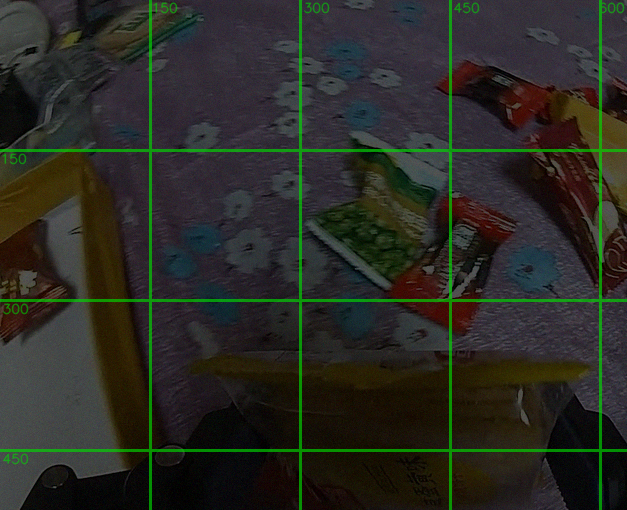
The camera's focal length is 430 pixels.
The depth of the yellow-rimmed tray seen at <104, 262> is 7.7 in.
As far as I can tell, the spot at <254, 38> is 11.8 in from the camera.
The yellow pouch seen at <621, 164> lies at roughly 6.9 in from the camera.
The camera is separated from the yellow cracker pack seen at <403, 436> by 3.1 in.
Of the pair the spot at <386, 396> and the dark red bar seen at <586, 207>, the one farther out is the dark red bar seen at <586, 207>.
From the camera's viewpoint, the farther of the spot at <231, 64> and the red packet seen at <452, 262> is the spot at <231, 64>.
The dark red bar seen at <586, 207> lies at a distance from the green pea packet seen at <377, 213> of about 3.9 in.
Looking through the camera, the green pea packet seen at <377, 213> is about 7.0 in away.
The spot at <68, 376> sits 7.7 in from the camera.
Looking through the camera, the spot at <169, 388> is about 7.3 in away.
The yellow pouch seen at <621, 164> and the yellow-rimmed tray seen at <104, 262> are 10.5 in apart.
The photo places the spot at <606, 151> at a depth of 6.9 in.
